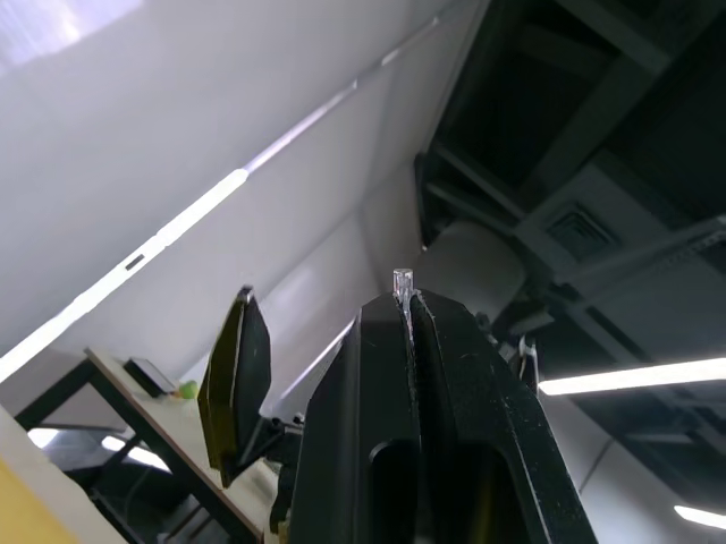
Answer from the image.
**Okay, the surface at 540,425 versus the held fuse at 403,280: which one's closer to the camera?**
surface at 540,425

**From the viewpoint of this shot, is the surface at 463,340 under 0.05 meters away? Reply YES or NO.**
NO

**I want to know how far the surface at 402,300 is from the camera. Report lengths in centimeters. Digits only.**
9.5

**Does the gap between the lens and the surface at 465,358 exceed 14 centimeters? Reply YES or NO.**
NO

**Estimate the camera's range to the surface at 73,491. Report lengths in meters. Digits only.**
0.611

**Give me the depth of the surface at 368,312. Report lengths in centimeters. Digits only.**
8.2

